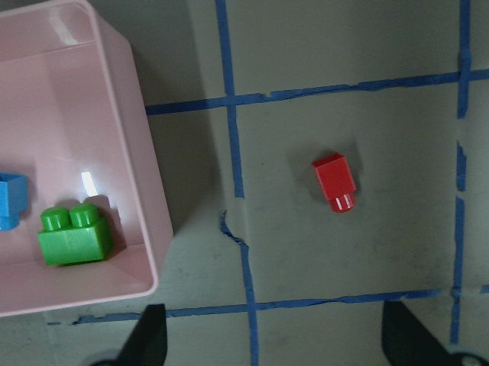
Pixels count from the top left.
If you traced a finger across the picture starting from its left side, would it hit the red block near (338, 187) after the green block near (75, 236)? Yes
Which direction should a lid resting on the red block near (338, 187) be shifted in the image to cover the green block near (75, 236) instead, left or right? Left
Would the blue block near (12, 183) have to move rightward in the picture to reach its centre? Yes
